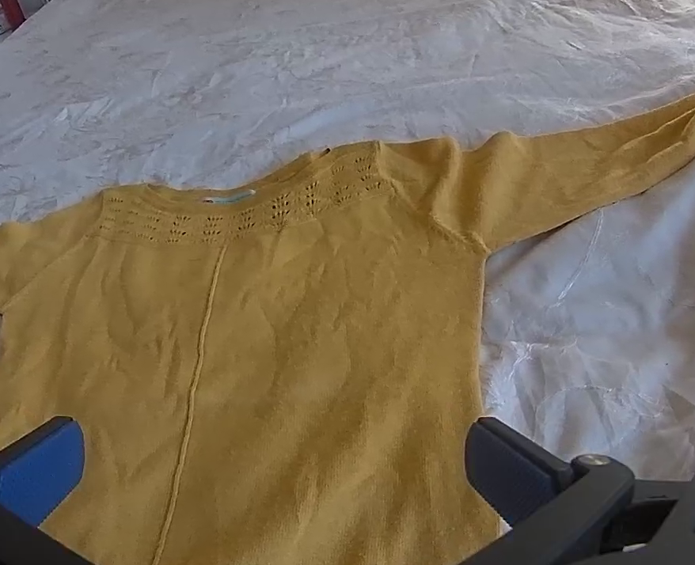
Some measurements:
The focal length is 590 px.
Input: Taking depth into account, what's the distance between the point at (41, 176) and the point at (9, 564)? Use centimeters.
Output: About 69.8 cm apart.
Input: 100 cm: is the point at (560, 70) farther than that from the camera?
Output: No.
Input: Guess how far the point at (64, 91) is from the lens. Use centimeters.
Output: About 86.8 cm.
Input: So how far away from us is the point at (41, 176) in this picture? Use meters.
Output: Its depth is about 0.645 m.
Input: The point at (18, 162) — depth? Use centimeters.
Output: Roughly 68.8 cm.
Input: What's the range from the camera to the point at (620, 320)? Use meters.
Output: That's 0.372 m.
